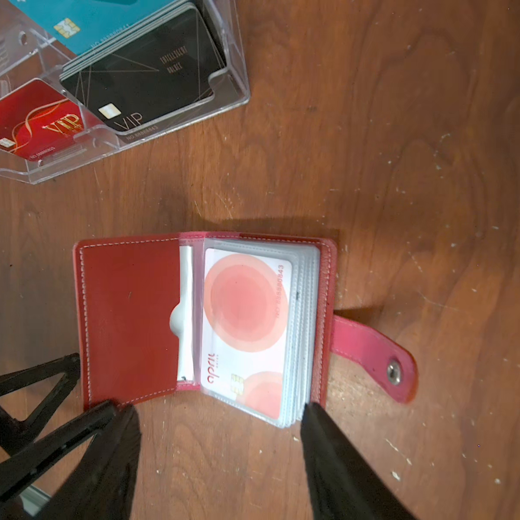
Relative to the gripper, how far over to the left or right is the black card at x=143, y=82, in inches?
Looks like 1.6 in to the left.
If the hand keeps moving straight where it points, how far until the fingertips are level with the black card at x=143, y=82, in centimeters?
Looks like 12.4 cm.
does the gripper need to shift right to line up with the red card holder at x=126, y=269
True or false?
false
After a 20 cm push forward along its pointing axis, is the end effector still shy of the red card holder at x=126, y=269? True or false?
false
